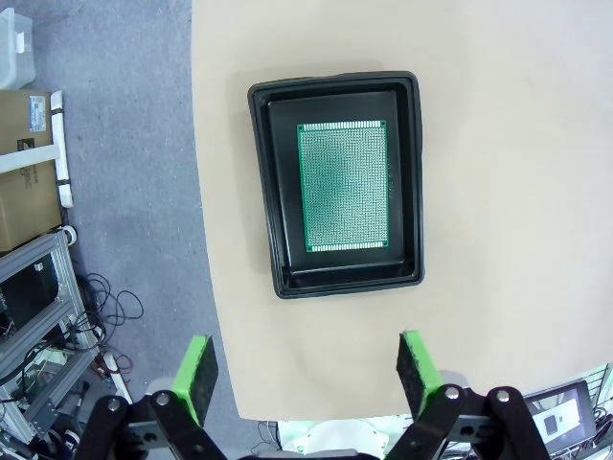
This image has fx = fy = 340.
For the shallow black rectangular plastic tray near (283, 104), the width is 13.4 cm.
